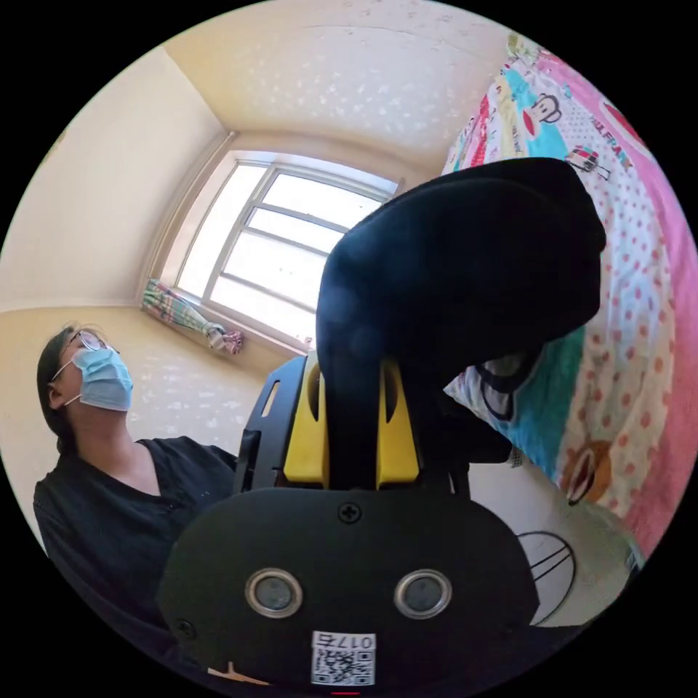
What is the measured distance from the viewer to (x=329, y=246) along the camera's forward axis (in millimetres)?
1713
